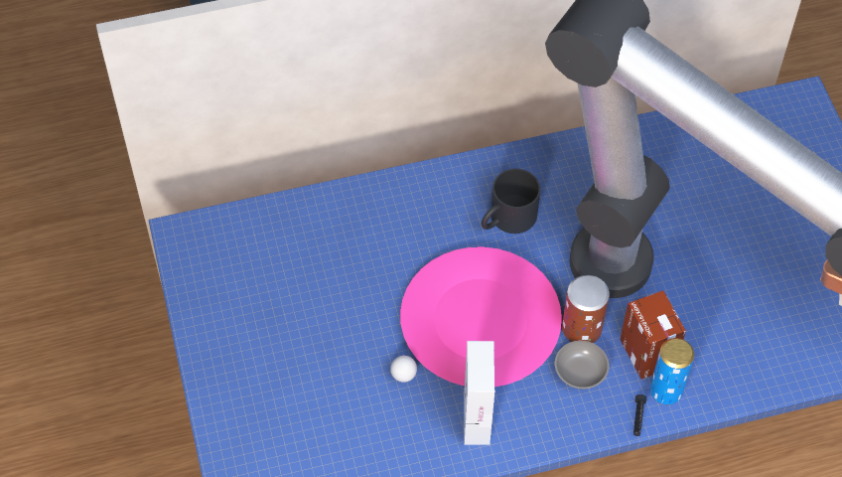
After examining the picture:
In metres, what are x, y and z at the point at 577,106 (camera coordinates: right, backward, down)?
(0.297, -3.131, -0.250)

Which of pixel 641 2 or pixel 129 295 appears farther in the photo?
pixel 129 295

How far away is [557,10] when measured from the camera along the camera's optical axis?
286.8 centimetres

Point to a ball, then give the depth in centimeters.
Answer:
[403,369], 262.9 centimeters

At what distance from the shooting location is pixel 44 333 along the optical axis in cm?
357.8

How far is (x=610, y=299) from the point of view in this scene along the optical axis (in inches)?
108.10

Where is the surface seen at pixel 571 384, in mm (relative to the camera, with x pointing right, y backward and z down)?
(242, -2649, 234)

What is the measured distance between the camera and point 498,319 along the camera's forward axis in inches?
107.09

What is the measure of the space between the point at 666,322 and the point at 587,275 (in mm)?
147

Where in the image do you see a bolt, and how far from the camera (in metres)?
(638, 413), 2.617 metres

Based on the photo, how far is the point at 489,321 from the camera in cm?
271.8

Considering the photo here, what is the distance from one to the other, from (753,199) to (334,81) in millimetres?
755

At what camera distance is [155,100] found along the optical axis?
9.147 ft

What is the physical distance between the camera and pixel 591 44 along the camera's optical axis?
2268mm

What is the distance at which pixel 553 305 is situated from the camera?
8.933 feet

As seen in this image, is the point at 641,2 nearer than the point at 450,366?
Yes

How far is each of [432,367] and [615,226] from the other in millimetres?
374

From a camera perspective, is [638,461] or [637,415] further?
[638,461]

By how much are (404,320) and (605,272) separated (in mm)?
342
